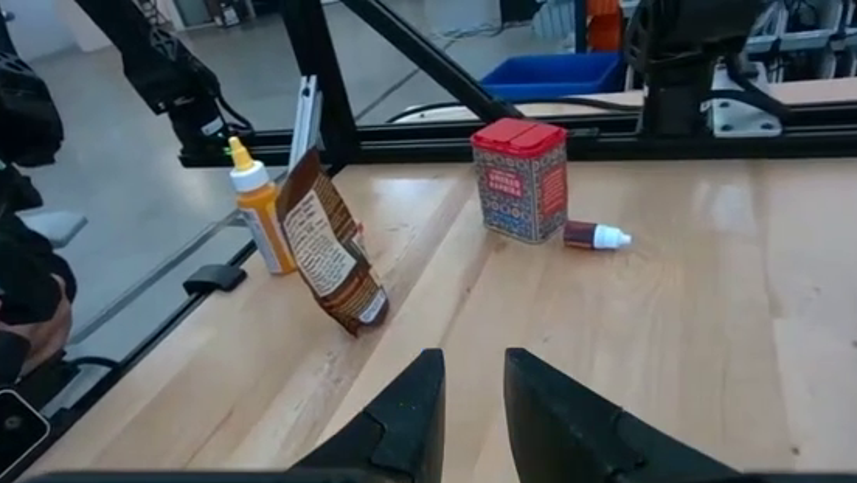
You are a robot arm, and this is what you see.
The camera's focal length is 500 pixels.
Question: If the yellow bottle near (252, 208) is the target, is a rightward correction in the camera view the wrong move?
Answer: Yes.

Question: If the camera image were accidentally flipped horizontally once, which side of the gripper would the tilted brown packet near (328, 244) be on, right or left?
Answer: Right.

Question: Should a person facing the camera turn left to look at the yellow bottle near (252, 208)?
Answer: No.

